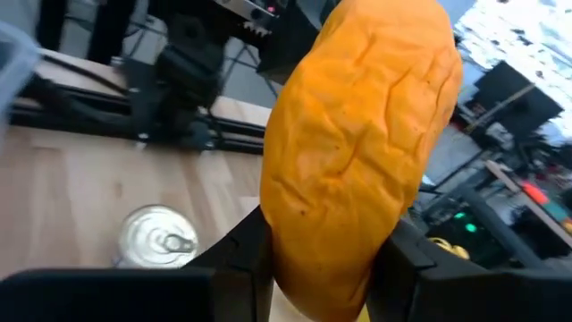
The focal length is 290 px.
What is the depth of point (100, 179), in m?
0.363
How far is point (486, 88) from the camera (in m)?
3.042
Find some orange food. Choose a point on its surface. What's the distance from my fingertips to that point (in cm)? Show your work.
Where the fingertips would meet: at (314, 212), depth: about 10.9 cm
Orange food: at (362, 112), depth: about 7.4 cm
Forward = object depth - fingertip depth = 7.4 - 10.9 = -3.5 cm
Right of the fingertips: about 0.9 cm
Down from the fingertips: about -3.1 cm
Distance = sqrt(forward^2 + right^2 + down^2) = sqrt((-3.5)^2 + 0.9^2 + (-3.1)^2) = 4.8 cm
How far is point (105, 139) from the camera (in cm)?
40.9
